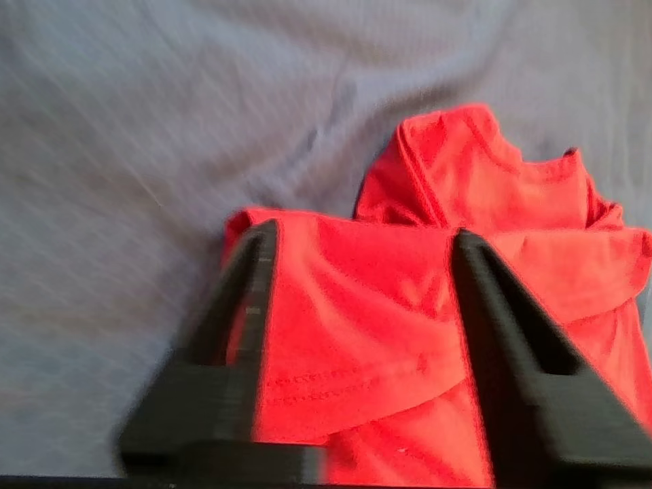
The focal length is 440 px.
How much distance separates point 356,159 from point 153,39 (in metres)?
0.09

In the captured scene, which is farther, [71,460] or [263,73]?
[263,73]

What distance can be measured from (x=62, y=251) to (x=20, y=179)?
23 mm

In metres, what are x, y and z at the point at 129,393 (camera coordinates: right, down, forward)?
(-0.058, 0.044, 0.129)

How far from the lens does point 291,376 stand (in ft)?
0.44

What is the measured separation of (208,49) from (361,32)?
0.09 metres

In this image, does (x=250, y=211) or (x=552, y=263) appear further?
(x=552, y=263)

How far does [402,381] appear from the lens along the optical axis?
0.504 ft

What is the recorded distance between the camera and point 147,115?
0.14 m

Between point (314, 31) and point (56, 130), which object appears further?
point (314, 31)

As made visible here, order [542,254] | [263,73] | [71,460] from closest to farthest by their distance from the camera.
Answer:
[71,460] → [263,73] → [542,254]

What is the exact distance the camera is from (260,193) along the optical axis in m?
0.16

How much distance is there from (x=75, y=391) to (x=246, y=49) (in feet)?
0.41

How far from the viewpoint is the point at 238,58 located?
0.16 m

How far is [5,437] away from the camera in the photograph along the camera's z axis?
0.371 ft

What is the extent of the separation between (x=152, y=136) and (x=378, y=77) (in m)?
0.12

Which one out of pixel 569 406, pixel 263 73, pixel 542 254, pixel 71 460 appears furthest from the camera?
pixel 542 254

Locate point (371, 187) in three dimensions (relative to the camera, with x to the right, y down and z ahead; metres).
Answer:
(0.021, -0.026, 0.203)

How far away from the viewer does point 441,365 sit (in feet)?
0.54

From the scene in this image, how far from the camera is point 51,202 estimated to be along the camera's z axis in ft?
0.42

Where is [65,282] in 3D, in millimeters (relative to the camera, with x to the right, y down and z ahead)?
(-74, 11, 126)

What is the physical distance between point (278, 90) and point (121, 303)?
0.318 ft

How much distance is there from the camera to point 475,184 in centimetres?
24.1
